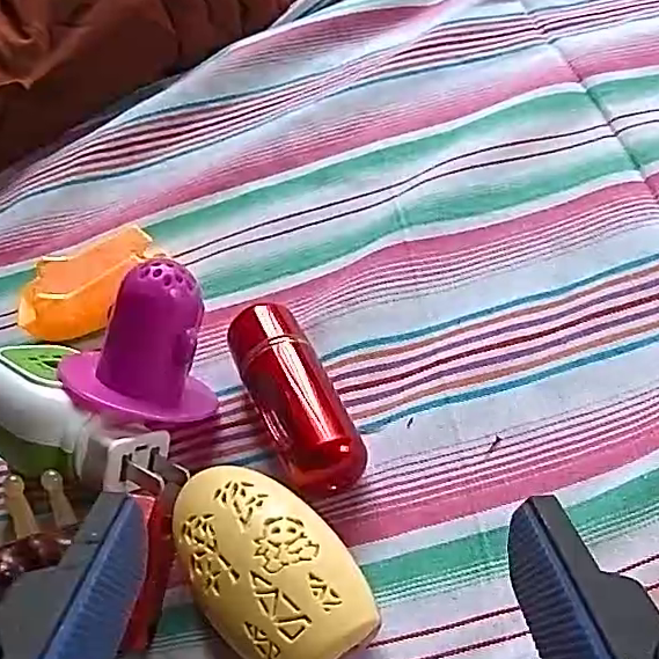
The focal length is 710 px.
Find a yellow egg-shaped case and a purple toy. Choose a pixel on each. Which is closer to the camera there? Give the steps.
Yellow egg-shaped case: at (275, 580), depth ≈ 17.8 cm
Purple toy: at (140, 376), depth ≈ 22.5 cm
Comparison: 17.8 < 22.5
Closer to the camera: yellow egg-shaped case
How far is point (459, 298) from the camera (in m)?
0.252
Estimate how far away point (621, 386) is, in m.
0.211
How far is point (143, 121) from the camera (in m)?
0.364
